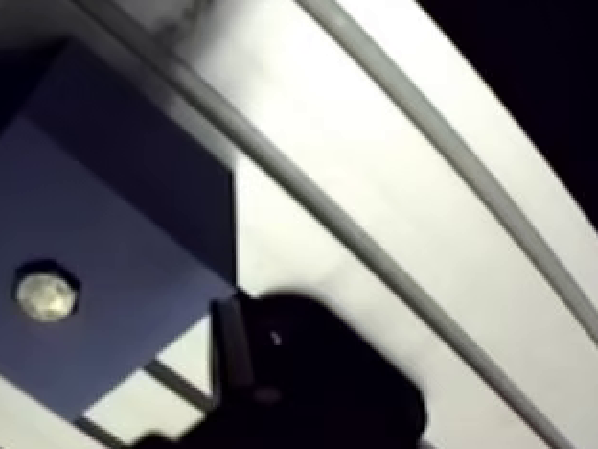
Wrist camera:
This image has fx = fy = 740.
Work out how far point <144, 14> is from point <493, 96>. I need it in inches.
4.8
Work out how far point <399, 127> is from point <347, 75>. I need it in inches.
1.1
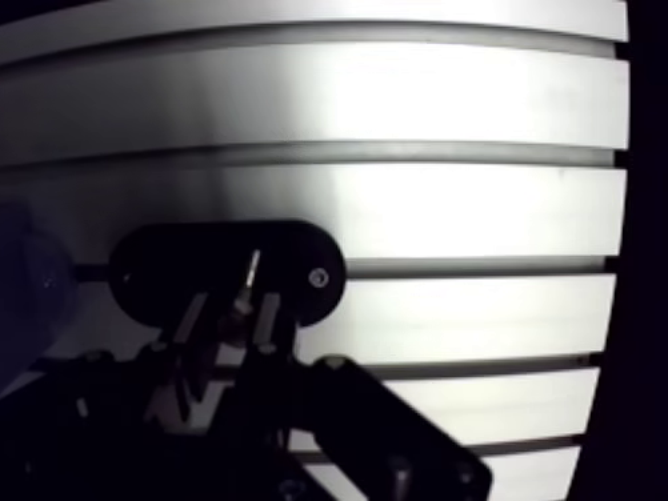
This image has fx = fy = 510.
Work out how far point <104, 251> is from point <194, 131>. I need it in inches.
2.7
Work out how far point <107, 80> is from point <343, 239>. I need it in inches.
4.9
